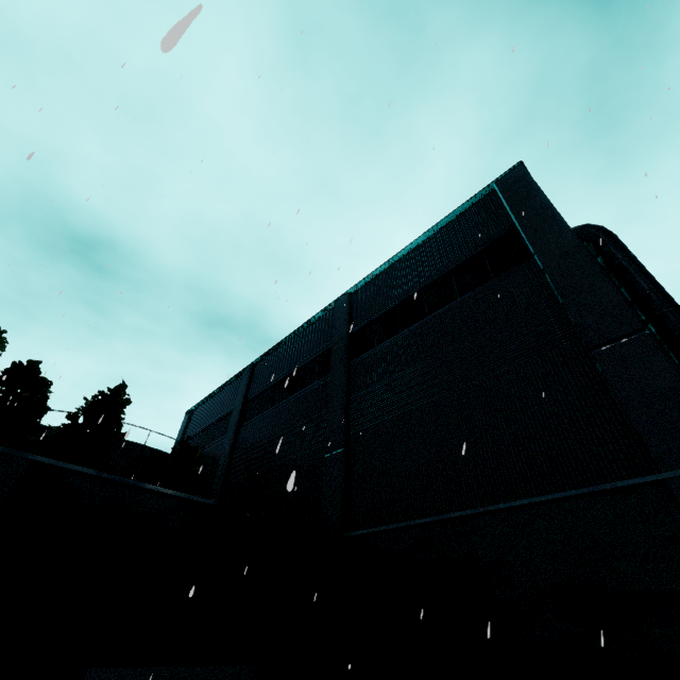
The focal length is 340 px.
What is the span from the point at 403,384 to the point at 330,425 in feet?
10.1

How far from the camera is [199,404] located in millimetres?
24047

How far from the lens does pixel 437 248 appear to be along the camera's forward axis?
1268cm

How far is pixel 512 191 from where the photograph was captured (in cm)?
1084

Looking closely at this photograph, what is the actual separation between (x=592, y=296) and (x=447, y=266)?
4967 millimetres

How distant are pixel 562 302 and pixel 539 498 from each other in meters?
4.35

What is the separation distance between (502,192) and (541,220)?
2.35 metres

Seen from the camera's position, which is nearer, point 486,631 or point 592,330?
point 486,631

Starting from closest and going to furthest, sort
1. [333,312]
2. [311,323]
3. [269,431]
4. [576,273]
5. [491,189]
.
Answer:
[576,273], [491,189], [269,431], [333,312], [311,323]

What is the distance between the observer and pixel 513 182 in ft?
36.2

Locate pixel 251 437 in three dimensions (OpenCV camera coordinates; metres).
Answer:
(-4.22, 4.63, 16.19)

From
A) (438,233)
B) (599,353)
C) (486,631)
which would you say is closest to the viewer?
(486,631)

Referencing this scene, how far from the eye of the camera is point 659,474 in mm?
5242

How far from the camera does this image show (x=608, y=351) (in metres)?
6.63

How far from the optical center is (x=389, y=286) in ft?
45.2

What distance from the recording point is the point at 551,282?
825cm

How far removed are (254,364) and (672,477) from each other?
18.1m

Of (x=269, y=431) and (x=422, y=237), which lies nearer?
(x=422, y=237)

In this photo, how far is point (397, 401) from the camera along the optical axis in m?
10.4

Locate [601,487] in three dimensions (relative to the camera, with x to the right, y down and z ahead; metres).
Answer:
(4.37, 2.45, 5.67)

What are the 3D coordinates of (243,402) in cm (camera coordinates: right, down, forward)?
(-522, 337, 1845)

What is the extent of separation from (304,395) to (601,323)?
10.6 m

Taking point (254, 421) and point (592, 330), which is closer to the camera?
point (592, 330)
